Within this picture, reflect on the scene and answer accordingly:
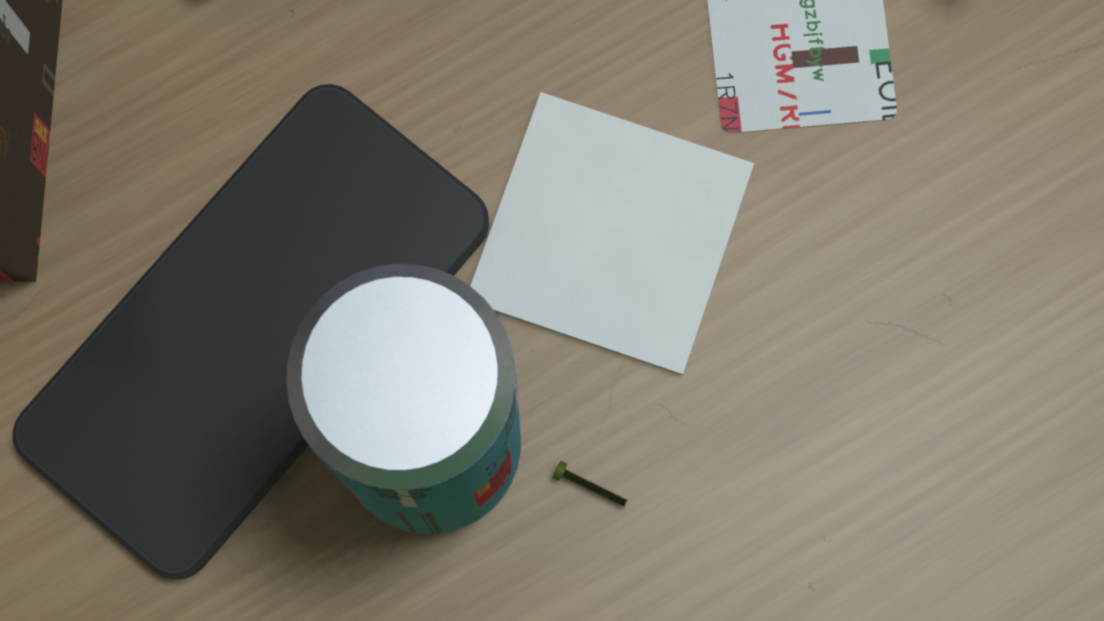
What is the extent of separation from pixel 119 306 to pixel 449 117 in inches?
4.49

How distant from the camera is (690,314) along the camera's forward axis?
0.596 meters

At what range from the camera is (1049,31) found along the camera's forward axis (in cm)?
61.6

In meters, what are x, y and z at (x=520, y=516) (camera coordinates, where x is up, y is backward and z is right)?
(-0.061, -0.587, -0.009)

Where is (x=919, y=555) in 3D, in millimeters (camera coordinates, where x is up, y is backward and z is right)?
(-72, -585, 107)

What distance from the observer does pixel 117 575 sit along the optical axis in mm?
583

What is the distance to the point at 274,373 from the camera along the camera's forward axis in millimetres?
586

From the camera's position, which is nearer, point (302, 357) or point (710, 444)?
point (302, 357)

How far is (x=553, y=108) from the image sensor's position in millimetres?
608

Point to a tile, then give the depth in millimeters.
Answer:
(611, 232), 600 millimeters

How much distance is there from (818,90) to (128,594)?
25.6 cm

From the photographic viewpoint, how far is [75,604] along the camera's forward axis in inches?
22.89

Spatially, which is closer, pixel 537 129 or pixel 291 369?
pixel 291 369

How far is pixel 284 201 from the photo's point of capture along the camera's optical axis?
59.6 centimetres

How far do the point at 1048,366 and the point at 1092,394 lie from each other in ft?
0.050

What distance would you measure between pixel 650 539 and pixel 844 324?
0.285 feet

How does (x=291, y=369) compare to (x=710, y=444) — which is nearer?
(x=291, y=369)

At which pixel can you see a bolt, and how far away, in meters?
(587, 484), 0.585 meters

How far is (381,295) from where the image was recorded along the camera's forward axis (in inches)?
18.22
